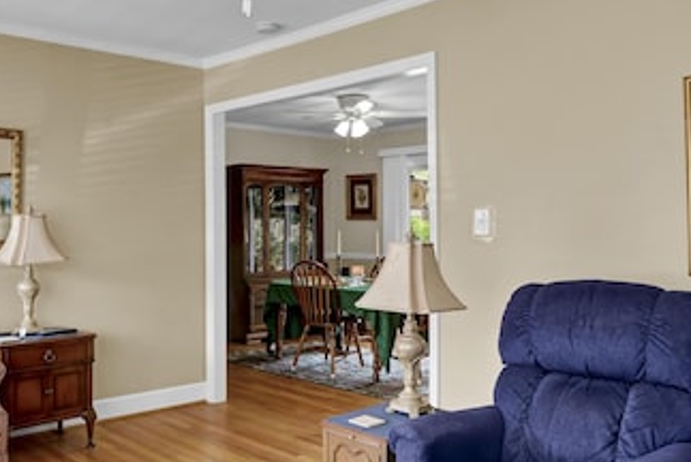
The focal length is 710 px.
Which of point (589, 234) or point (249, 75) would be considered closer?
point (589, 234)

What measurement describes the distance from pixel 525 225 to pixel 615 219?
0.40 metres

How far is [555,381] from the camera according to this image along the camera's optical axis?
275cm

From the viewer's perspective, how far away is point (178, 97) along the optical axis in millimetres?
4994

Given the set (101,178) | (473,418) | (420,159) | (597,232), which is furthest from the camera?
(420,159)

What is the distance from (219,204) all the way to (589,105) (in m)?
2.77

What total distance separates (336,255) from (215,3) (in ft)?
17.2

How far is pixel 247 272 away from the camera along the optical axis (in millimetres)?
7739

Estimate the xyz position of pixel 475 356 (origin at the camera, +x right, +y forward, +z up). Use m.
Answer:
(0.62, 3.63, -0.62)

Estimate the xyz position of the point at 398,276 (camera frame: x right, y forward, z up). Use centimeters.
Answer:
(19, 281, -18)

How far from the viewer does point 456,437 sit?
255cm

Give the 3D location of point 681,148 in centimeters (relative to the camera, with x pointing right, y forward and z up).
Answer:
(130, 306, 32)

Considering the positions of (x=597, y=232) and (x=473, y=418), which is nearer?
(x=473, y=418)

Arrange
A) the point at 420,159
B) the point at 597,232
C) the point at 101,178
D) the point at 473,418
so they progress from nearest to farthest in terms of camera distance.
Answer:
the point at 473,418 < the point at 597,232 < the point at 101,178 < the point at 420,159

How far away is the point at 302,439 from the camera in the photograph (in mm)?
4321

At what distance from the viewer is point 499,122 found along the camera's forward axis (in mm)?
3578

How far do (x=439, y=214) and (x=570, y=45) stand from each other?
100 centimetres

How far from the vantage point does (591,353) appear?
2664 mm

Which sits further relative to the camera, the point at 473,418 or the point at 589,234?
the point at 589,234

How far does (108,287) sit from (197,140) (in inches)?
50.8

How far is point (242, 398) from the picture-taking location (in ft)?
17.4

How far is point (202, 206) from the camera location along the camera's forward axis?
5168 millimetres

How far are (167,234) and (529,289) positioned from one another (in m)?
2.83
